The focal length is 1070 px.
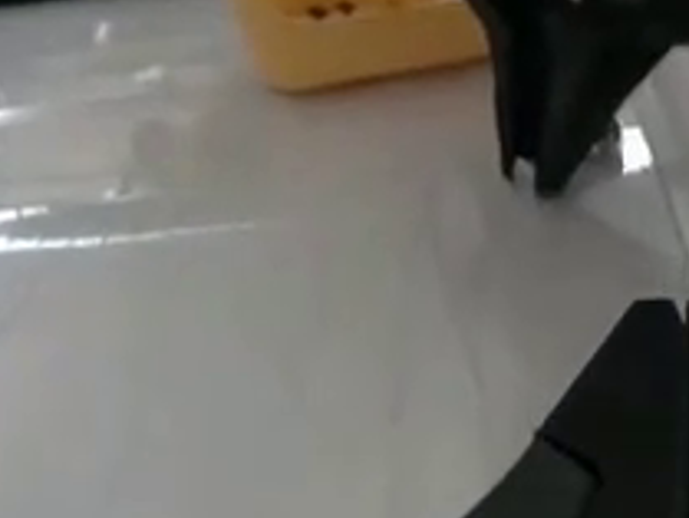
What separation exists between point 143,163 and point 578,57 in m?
0.214

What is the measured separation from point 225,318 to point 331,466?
0.283ft

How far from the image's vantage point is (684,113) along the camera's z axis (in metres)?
0.430

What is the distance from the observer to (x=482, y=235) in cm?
38.3

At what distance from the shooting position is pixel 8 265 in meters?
0.433

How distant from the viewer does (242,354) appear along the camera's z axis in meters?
0.355

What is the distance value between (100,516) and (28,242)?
167 millimetres

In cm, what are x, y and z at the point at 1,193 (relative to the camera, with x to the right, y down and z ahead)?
(-14.0, -2.9, 48.7)

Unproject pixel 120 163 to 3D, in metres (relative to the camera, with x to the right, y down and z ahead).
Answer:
(-0.094, -0.043, 0.492)

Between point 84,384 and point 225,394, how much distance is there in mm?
48

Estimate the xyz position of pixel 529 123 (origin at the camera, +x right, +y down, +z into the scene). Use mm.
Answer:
(67, -49, 382)

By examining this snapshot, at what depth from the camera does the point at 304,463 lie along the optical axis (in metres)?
0.306

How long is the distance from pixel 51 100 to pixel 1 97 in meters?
0.032

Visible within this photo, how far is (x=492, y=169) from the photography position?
421 millimetres

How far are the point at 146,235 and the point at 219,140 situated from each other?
0.077 m

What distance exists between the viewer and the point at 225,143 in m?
0.489

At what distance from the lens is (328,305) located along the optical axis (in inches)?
14.49

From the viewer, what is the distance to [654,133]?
16.58 inches
